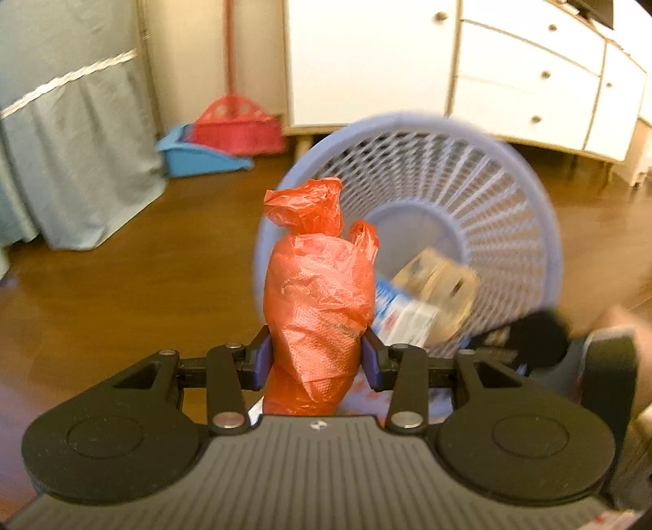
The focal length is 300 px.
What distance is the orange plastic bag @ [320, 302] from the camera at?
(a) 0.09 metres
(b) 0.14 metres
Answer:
b
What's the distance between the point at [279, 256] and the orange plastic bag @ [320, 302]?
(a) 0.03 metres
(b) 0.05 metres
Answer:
a
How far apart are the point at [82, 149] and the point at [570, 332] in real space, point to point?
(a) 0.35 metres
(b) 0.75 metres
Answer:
b
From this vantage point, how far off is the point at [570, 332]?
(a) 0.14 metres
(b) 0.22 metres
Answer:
a
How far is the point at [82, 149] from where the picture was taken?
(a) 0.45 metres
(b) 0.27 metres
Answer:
a
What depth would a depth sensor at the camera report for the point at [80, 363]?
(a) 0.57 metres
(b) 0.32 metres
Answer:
b
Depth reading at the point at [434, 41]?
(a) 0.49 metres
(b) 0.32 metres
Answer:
a
